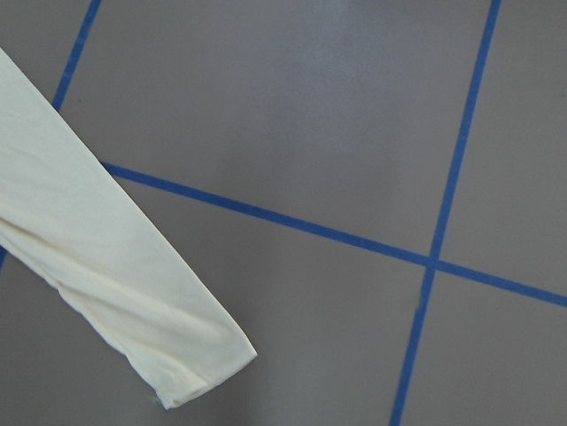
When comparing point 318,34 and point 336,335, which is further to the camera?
point 318,34

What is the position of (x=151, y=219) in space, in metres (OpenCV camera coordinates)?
(-0.129, 0.008, 0.398)

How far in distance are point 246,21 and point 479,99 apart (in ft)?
0.827

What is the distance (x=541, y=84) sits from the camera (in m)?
0.422

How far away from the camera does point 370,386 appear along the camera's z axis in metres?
0.384

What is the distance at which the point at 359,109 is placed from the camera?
41.4cm

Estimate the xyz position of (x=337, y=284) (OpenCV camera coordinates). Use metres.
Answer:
(0.051, 0.070, 0.394)

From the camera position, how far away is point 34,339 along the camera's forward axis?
0.382 metres

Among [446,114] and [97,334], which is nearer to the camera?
[97,334]

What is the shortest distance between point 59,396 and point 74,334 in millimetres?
57

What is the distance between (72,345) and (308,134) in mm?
302

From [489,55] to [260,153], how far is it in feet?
0.849

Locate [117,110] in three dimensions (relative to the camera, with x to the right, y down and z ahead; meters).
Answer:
(-0.167, -0.101, 0.408)

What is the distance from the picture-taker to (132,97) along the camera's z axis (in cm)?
41.0

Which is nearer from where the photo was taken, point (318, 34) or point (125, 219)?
point (125, 219)

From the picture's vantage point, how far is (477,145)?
16.26 inches

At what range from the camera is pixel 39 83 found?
41.0 centimetres

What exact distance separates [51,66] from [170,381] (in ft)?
1.085

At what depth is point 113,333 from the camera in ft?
1.259

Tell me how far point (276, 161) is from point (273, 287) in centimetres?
12.3

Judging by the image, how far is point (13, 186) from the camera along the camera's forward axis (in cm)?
39.7
